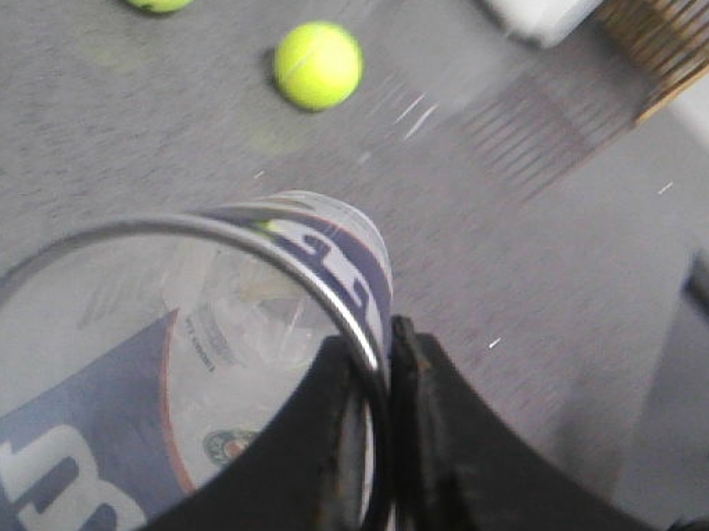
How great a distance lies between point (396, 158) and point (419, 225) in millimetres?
69

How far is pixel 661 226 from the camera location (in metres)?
0.867

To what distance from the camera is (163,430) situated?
0.534ft

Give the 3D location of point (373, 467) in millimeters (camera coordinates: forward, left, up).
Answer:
(116, -3, -34)

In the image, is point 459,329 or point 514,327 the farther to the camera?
point 514,327

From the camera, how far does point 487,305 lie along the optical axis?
21.28 inches

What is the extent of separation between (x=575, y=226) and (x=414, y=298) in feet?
0.988

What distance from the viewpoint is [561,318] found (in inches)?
23.50

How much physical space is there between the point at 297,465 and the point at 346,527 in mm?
17

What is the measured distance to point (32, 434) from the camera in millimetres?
145

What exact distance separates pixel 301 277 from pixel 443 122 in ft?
1.867

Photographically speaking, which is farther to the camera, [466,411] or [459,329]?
[459,329]

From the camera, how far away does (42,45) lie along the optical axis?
0.411m

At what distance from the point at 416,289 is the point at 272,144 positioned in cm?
14.8

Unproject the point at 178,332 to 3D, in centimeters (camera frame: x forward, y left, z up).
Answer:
(17.2, 4.4, -1.6)

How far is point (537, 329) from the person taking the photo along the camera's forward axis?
1.854 feet

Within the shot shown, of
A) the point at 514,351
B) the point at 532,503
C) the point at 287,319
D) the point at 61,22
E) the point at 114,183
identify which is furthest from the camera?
the point at 514,351

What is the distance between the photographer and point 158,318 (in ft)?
0.554

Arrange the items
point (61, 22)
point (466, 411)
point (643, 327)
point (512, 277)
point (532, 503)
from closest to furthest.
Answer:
1. point (532, 503)
2. point (466, 411)
3. point (61, 22)
4. point (512, 277)
5. point (643, 327)

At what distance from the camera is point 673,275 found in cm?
80.0

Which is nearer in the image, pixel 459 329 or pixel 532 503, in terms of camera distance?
pixel 532 503

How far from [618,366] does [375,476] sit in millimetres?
547

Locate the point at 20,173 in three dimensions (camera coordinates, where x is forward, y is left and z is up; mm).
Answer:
(358, 173, 48)
